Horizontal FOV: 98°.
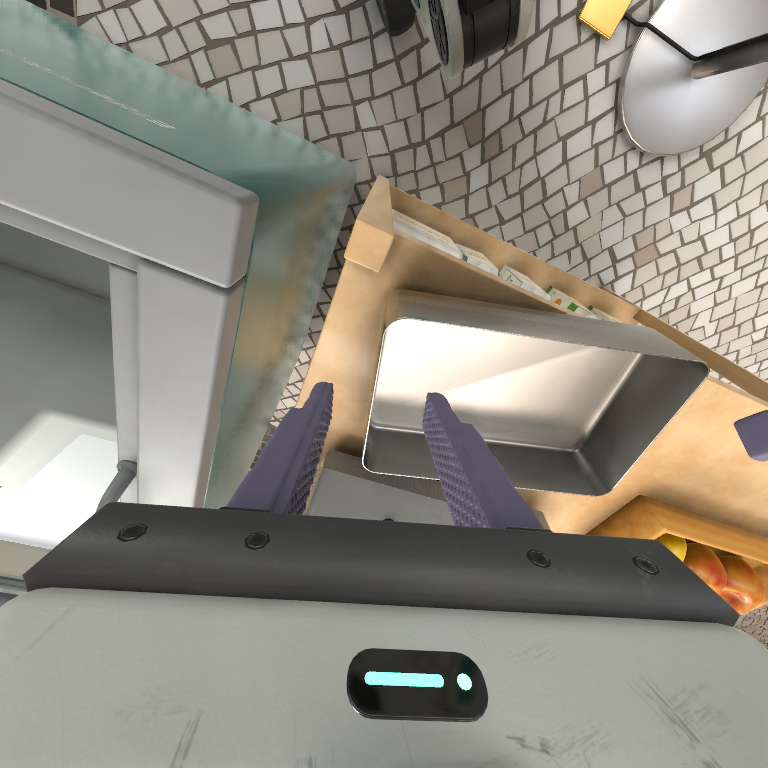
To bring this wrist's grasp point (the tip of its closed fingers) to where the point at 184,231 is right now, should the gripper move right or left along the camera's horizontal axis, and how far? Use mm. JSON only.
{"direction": "left", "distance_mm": 96}

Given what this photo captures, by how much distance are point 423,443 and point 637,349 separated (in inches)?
8.03

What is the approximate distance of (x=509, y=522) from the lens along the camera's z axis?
96 mm

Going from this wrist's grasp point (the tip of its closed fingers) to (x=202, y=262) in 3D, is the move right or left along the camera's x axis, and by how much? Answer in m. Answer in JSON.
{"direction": "left", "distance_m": 0.091}

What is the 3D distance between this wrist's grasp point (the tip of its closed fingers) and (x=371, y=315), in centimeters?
11.4

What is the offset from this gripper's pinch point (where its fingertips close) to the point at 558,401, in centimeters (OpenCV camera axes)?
(18.5, 0.5, 13.7)

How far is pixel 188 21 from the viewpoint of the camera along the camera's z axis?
735mm

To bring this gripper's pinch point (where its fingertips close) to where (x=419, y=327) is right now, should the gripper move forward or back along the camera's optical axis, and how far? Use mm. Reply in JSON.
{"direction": "forward", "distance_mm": 91}

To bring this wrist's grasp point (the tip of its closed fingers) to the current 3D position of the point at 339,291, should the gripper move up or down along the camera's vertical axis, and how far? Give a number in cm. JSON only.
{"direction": "up", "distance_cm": 9.2}

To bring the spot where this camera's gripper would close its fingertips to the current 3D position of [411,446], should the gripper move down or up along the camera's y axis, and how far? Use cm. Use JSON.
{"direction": "down", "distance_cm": 5.3}

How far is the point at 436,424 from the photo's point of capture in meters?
0.172

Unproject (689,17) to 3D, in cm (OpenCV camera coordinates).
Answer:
(65.8, -79.0, 71.2)

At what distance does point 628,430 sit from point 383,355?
245 millimetres

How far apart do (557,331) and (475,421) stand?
142 millimetres

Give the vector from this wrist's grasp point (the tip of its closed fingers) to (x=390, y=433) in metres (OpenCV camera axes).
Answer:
(0.010, 0.041, 0.154)

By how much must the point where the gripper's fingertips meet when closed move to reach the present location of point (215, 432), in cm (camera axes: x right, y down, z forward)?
(-13.4, 2.6, 6.2)

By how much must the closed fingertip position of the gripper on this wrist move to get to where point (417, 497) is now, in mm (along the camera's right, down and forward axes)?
(41, 114, 163)

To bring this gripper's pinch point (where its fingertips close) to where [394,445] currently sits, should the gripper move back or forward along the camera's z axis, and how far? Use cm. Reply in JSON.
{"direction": "forward", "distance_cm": 14.0}

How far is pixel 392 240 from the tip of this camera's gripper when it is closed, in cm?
12.3

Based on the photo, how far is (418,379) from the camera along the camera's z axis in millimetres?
330
